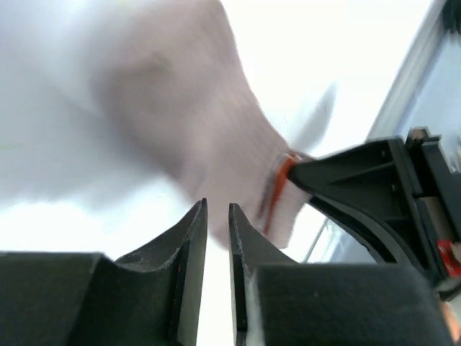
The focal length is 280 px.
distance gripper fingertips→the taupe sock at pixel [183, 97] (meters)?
Approximately 0.066 m
